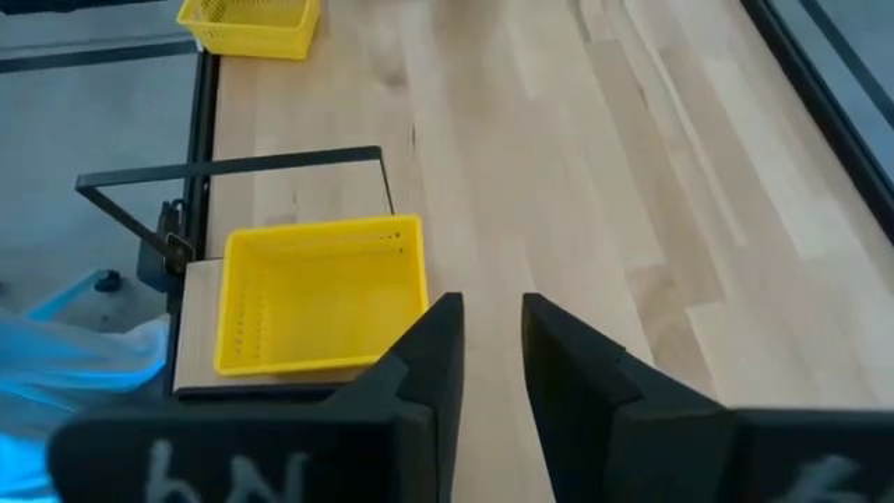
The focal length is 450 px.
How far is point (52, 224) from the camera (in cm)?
132.8
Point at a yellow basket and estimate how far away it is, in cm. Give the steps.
Position in the image: (261, 28)
Edges: (190, 30), (313, 30)
Size in pixels = 313 - 190 = 123 px
True size ~ 14.4 cm
Distance = focal length * true size / size in pixels = 450 * 14.4 / 123 = 52.7 cm
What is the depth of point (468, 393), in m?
0.401
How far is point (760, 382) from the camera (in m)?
0.411
